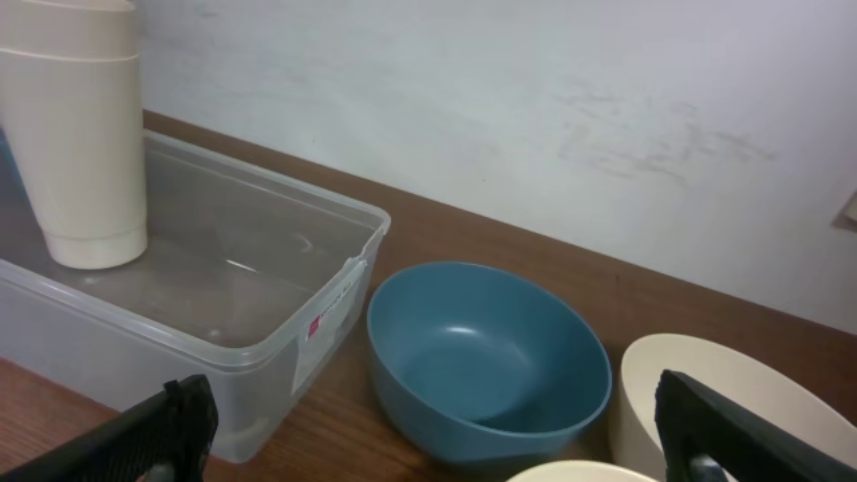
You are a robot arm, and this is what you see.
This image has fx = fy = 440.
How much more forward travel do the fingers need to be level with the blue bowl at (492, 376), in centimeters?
20.1 cm

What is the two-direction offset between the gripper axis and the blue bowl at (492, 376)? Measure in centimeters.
right by 5.3 cm / down by 17.4 cm

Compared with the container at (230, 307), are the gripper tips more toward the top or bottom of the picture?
bottom

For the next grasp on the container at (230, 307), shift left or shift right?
left

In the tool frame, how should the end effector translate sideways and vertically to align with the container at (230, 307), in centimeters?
left by 16.1 cm / down by 12.8 cm

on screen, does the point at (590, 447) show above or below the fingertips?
below

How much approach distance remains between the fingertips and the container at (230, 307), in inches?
9.0 in

